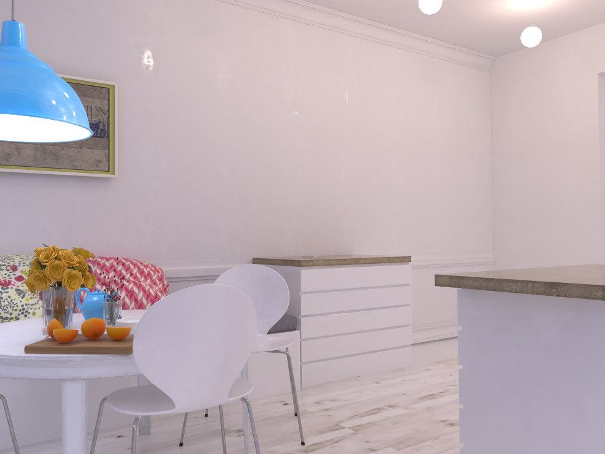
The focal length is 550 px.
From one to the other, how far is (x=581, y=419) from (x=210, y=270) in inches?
108

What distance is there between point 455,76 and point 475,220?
59.6 inches

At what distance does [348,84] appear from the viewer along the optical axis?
4822mm

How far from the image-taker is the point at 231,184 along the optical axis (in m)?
4.15

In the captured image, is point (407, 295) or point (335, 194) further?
point (335, 194)

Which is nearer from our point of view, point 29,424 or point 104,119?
point 29,424

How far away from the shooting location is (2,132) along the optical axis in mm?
2304

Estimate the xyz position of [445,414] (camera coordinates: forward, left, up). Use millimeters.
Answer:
(3043, -795, -1044)

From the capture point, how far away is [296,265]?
3690 mm

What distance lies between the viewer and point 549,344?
6.14 feet

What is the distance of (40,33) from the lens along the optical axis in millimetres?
3420

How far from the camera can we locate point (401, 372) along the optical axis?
400 centimetres

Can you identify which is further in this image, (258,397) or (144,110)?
(144,110)

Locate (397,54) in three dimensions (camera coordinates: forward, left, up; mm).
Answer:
(5168, -896, 1629)

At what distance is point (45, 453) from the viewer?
8.39 ft

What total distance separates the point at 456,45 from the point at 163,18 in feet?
10.0

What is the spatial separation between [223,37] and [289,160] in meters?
1.07

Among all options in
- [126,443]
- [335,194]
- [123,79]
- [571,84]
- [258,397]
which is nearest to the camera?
[126,443]

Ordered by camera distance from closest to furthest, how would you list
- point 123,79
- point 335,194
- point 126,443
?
1. point 126,443
2. point 123,79
3. point 335,194

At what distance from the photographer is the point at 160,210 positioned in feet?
12.6

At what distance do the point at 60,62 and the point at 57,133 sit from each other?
139 centimetres

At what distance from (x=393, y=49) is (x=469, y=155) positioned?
4.62 ft

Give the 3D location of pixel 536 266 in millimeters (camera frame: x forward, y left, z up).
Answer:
(5508, -2356, -398)
